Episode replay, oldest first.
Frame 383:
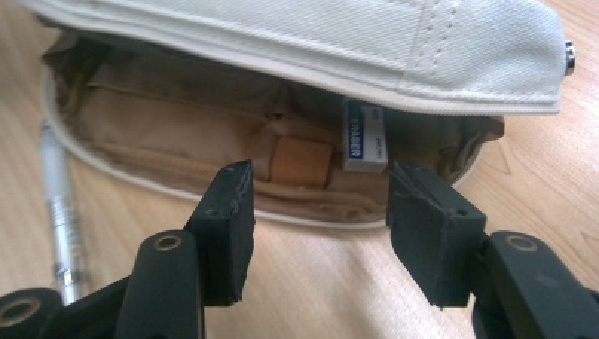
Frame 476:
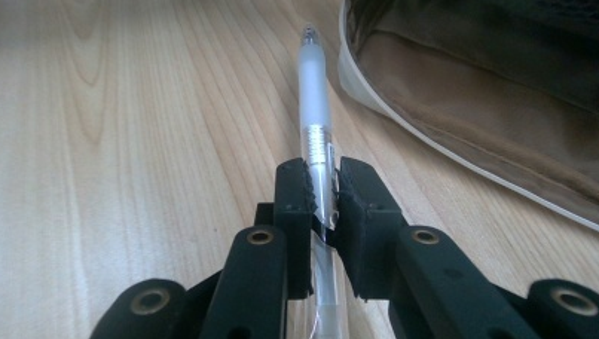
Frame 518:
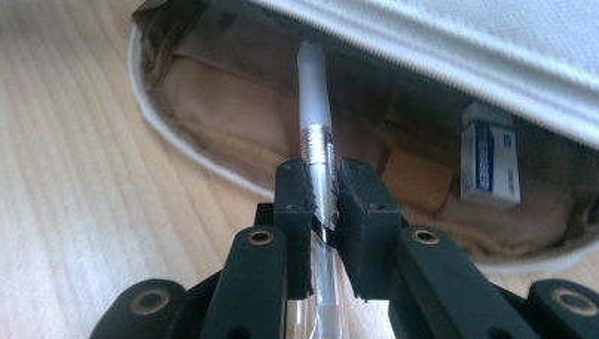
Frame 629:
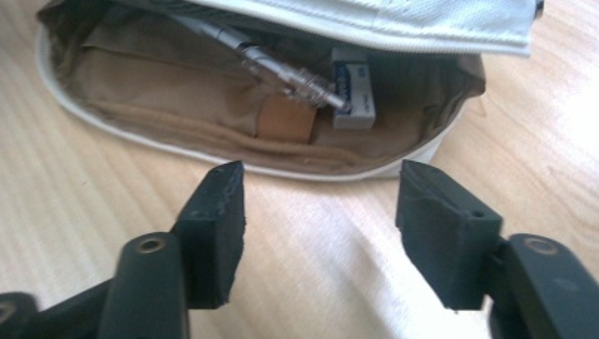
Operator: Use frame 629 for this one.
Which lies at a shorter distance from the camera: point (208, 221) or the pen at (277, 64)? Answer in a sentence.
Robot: In the comparison between point (208, 221) and the pen at (277, 64), the closer to the camera is point (208, 221).
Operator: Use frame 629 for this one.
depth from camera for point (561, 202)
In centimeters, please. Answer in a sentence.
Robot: Measured from the camera, point (561, 202) is 14.8cm away.
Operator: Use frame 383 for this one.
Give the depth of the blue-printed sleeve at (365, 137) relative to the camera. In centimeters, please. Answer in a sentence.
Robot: Seen from the camera, the blue-printed sleeve at (365, 137) lies at a depth of 15.9cm.
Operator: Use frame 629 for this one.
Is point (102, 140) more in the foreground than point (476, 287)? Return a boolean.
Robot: False
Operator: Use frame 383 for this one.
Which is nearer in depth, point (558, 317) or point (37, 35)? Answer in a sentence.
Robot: Between point (558, 317) and point (37, 35), the one closer to the camera is point (558, 317).
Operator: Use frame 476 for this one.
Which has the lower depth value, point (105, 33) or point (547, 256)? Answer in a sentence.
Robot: Checking point (105, 33) against point (547, 256), the one with less depth is point (547, 256).
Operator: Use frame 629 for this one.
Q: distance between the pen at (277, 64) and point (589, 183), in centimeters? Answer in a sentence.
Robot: Taking depth into account, the pen at (277, 64) and point (589, 183) are 16.0cm apart.
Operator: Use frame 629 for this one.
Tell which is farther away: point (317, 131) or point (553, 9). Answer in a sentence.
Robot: Of point (317, 131) and point (553, 9), the one farther from the camera is point (553, 9).
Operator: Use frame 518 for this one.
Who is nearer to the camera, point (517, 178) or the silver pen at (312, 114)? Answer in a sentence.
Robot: Weighing point (517, 178) against the silver pen at (312, 114) for camera distance, the nearer is the silver pen at (312, 114).
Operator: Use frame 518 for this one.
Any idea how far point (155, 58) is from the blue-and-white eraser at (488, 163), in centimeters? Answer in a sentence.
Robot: Going straight from point (155, 58) to the blue-and-white eraser at (488, 163) covers 16.6cm.
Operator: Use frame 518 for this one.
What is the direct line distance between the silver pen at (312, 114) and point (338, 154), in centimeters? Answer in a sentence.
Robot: The silver pen at (312, 114) and point (338, 154) sit about 4.3cm from each other.
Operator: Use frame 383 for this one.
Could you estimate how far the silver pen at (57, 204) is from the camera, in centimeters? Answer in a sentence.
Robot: The camera sees the silver pen at (57, 204) at a depth of 15.9cm.
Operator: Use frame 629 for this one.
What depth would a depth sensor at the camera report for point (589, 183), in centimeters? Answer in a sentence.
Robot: Seen from the camera, point (589, 183) lies at a depth of 15.2cm.
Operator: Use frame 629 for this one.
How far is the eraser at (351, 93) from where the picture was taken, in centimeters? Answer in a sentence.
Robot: Looking through the camera, the eraser at (351, 93) is about 16.3cm away.
